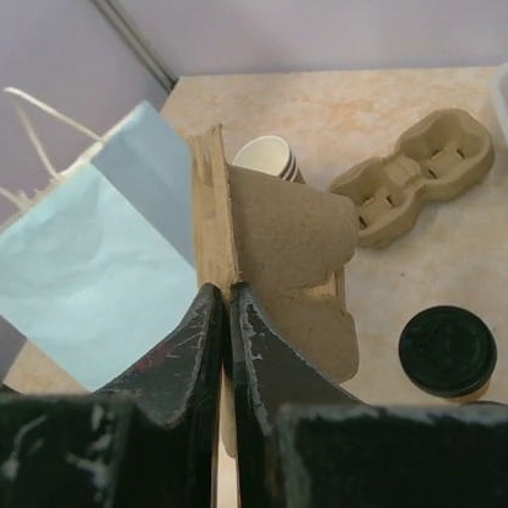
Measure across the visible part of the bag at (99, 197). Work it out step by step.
True span ≈ 22.6 cm
Opposite edges: (0, 313), (165, 121)
Apparent span = √((165 - 0)² + (313 - 121)²) = 253 px
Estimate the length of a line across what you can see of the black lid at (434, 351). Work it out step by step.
True span ≈ 8.7 cm
Opposite edges: (399, 351), (496, 351)
Apparent span = 496 - 399 = 97 px
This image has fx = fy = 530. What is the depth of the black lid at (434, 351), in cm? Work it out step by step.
Depth = focal length × true span / apparent span = 530 × 8.7 / 97 = 47.5 cm
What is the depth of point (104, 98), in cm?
107.6
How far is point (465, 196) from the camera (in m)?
0.689
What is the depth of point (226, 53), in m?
1.033
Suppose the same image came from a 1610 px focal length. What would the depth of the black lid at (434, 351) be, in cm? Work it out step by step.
Depth = focal length × true span / apparent span = 1610 × 8.7 / 97 = 144.4 cm
